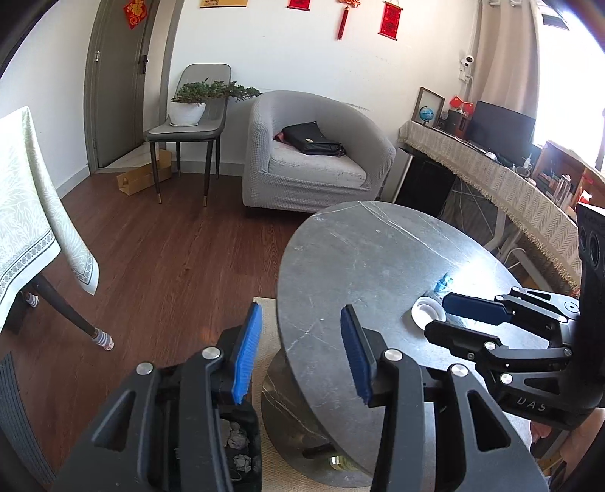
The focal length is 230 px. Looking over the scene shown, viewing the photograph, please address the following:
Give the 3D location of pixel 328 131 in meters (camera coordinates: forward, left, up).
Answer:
(1.288, -0.171, 0.733)

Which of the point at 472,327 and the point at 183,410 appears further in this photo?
the point at 472,327

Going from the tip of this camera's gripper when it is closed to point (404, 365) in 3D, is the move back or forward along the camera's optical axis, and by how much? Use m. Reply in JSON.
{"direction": "back", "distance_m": 0.062}

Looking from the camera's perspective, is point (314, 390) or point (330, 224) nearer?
point (314, 390)

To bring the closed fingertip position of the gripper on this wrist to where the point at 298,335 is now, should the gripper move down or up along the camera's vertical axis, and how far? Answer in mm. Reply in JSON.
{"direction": "down", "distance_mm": 34}

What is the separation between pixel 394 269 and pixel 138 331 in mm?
775

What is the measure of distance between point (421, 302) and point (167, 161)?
1696mm

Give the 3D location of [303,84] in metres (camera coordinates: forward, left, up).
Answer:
(1.230, -0.019, 1.080)

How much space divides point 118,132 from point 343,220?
8.086 feet

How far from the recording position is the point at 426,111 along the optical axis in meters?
1.274

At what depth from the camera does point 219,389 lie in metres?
0.065

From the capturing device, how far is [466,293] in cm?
26.3

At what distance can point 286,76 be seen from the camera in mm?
1186

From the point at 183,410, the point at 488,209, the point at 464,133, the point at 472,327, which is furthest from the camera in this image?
the point at 464,133

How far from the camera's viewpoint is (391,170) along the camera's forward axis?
1.589 metres

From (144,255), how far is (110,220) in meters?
0.444

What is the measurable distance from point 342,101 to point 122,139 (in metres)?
2.107

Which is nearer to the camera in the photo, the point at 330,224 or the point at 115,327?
the point at 330,224

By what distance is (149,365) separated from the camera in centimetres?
6.5

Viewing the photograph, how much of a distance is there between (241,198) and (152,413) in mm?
1404

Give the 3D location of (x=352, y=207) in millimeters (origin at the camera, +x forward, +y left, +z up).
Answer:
(378, -88, 73)

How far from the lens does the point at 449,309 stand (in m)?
0.153

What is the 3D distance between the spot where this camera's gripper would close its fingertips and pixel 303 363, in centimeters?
5.8

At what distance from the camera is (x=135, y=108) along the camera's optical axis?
1.623m

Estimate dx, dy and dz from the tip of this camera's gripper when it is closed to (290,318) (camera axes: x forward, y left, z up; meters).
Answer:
(0.060, 0.008, -0.023)

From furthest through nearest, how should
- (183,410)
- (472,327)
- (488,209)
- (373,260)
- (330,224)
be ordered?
(488,209) > (330,224) > (373,260) > (472,327) > (183,410)

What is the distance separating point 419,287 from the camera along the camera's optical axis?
10.03 inches
